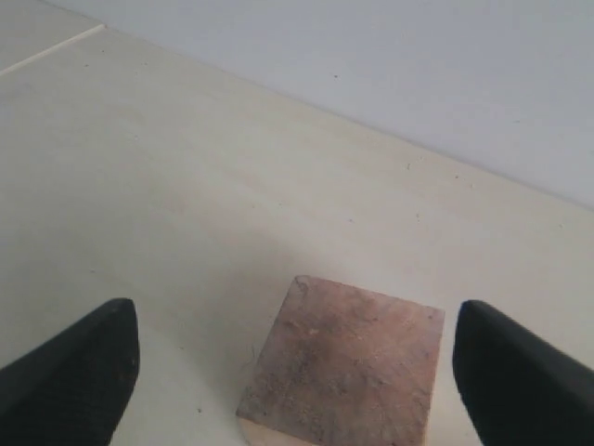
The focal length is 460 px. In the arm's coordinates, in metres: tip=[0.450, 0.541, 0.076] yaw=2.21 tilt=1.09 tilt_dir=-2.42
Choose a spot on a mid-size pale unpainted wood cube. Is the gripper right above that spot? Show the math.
Mid-size pale unpainted wood cube: pixel (343, 363)
Spot straight below the gripper: (311, 387)
Error right in the image ≈ 0.011 m
Error up in the image ≈ 0.008 m
Image right, in the arm's axes = (cos(yaw), sin(yaw)) = (cos(2.21), sin(2.21)) = (-0.597, 0.803)
Image up, in the arm's axes = (-sin(yaw), cos(yaw)) = (-0.803, -0.597)
Move = error right · image right + error up · image up = 0.011 · (-0.597, 0.803) + 0.008 · (-0.803, -0.597) = (-0.013, 0.004) m
New position = tip + move = (0.450, 0.541) + (-0.013, 0.004) = (0.437, 0.545) m
Distance to move = √((-0.013)² + 0.004²) = 0.014 m
Lined up (within 0.02 m)? 0.014 < 0.02, so yes
